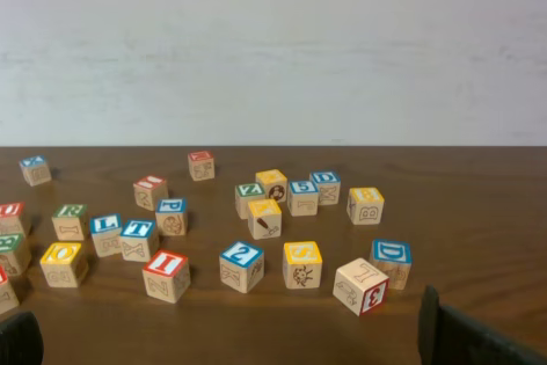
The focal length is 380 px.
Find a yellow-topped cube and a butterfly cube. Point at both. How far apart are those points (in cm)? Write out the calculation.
Yellow-topped cube: at (303, 256), depth ≈ 32.7 cm
Butterfly cube: at (166, 272), depth ≈ 31.7 cm
Offset across the image ≈ 11.8 cm
Depth offset = 32.7 − 31.7 = 1.0 cm
Straight-line distance = √(offset across the image² + depth offset²) = √(11.8² + 1.0²) = 11.8 cm
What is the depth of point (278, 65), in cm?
54.9
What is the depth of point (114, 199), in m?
0.48
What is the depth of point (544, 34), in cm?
49.9
